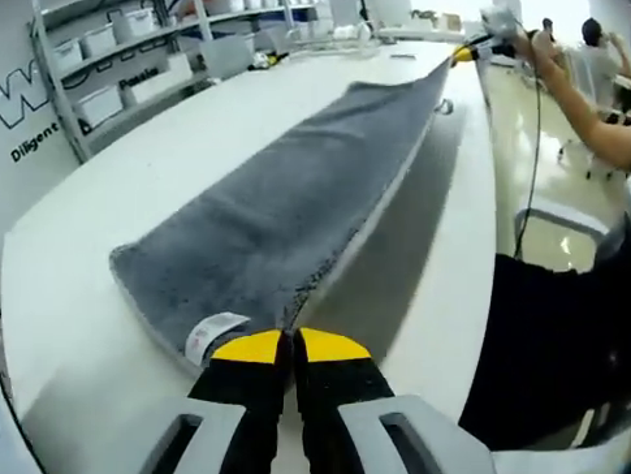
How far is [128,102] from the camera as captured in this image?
1859 mm

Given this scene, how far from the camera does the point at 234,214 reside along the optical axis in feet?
1.058

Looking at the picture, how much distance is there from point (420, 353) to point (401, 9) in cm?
628.0

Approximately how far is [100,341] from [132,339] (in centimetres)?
5.0

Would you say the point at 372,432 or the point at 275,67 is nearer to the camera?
the point at 372,432

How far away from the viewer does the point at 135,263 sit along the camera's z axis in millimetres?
284

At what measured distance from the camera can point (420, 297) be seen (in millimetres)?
233

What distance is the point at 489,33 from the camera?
378mm

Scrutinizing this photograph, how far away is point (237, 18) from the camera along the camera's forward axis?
283.3 cm

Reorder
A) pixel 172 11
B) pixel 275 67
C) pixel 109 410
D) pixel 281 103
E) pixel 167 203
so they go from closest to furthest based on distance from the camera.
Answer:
pixel 109 410
pixel 167 203
pixel 281 103
pixel 275 67
pixel 172 11

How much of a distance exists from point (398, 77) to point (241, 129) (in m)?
0.546

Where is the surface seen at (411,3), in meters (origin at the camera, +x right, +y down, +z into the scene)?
(2.121, -4.573, 3.817)

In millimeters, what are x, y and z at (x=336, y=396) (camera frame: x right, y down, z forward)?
(7, 48, 73)

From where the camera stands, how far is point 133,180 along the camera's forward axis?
1.675 feet

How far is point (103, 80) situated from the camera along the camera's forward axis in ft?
5.642

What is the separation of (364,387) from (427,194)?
30.0cm

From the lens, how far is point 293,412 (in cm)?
17.6

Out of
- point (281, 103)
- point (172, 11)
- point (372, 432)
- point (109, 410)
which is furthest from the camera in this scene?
point (172, 11)

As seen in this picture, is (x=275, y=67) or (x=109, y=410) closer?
(x=109, y=410)

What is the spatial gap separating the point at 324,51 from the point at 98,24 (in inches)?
93.29

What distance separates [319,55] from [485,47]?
1.015 meters

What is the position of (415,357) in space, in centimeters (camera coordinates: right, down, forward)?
(8.1, 9.6, 19.5)

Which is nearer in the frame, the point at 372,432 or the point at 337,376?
the point at 372,432
